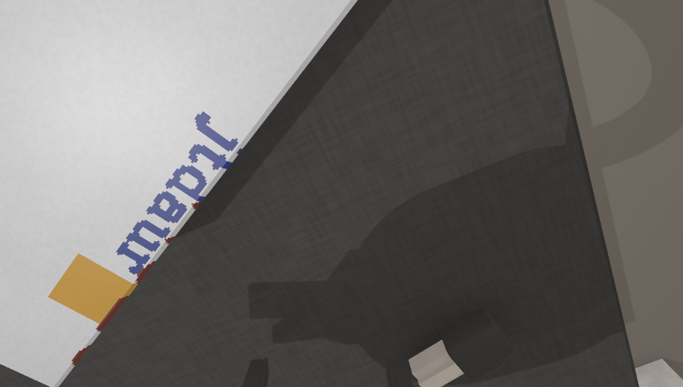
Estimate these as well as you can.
Query: How far apart are point (544, 64) and the box at (122, 145) in real space, point to point?
Result: around 10.9cm
Query: Quick one: depth of point (544, 64)?
Result: around 12.2cm
Query: How much depth separates point (146, 178) from point (591, 292)?
Result: around 8.4cm
Query: Is point (350, 6) in excess of 3cm from the lens? (Y/N)
Result: Y
